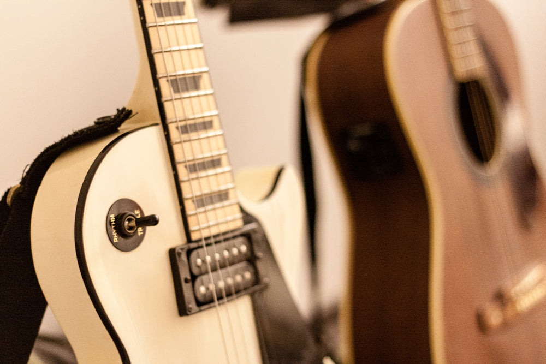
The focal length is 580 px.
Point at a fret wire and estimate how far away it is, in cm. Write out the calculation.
Pixel: (211, 191)
Opposite edges: (183, 198), (235, 185)
Span in pixels = √((235 − 183)² + (198 − 185)²) = 54 px
Physical span ≈ 5.2 cm
Distance = focal length × physical span ÷ span in pixels = 580 × 5.2 ÷ 54 = 55.9 cm
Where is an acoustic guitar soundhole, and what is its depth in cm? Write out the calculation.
Pixel: (477, 120)
Opposite edges: (468, 82), (486, 161)
Span in pixels = √((486 − 468)² + (161 − 82)²) = 81 px
Physical span ≈ 10.0 cm
Distance = focal length × physical span ÷ span in pixels = 580 × 10.0 ÷ 81 = 71.6 cm
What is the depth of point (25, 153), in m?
0.619
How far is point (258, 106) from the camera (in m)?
0.818
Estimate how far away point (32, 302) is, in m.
0.529
